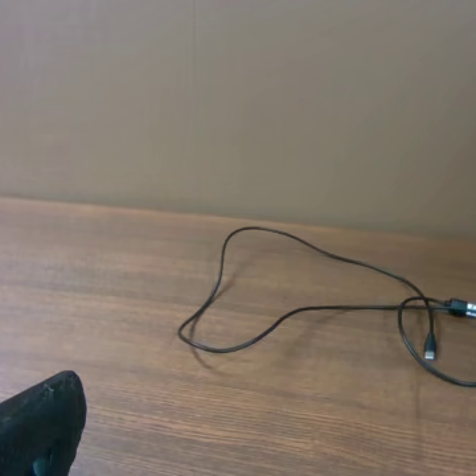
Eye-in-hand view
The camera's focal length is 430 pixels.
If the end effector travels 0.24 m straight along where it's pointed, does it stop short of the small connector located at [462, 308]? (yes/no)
yes
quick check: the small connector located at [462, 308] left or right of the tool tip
right
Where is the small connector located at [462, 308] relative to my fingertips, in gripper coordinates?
right by 0.172 m, down by 0.181 m, forward by 0.303 m
